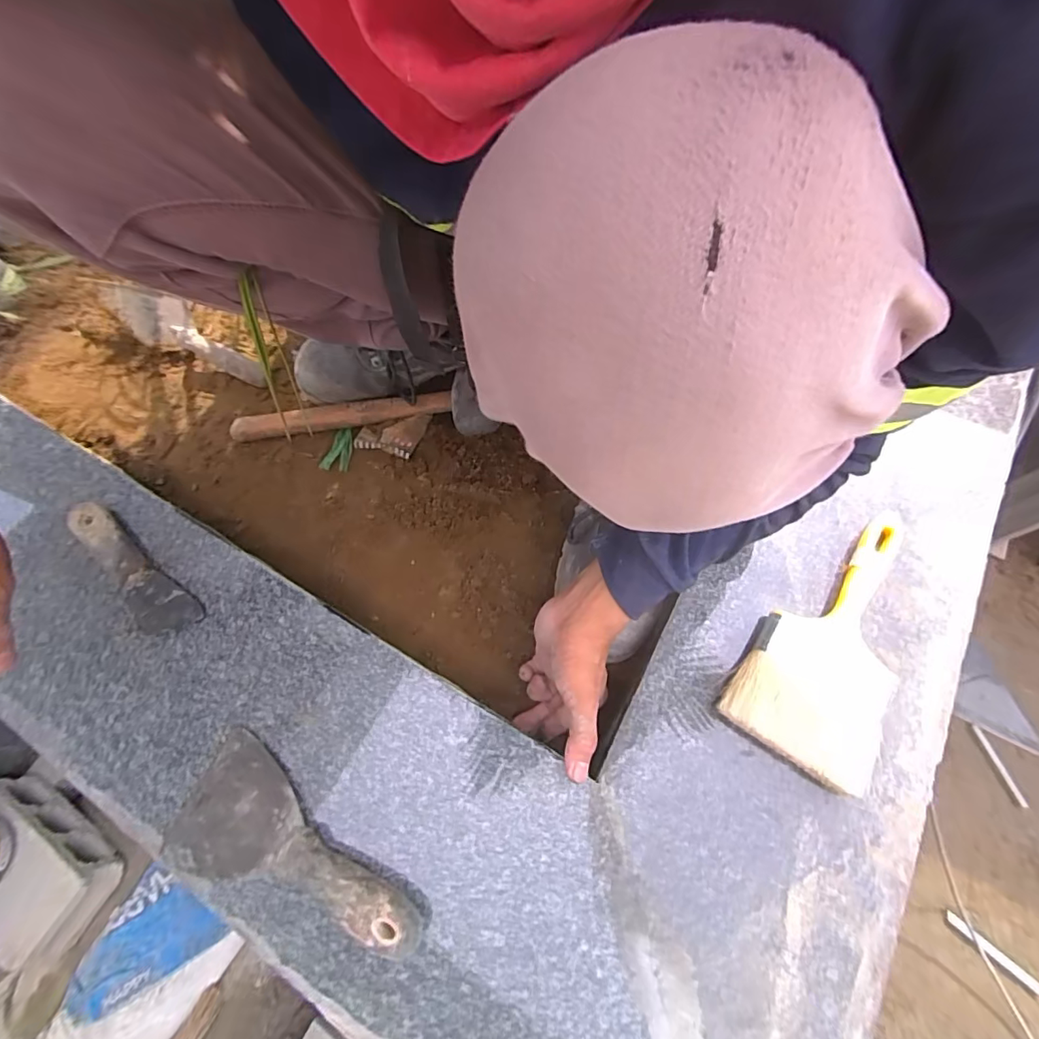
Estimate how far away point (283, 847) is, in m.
0.335
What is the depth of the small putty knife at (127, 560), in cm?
44.6
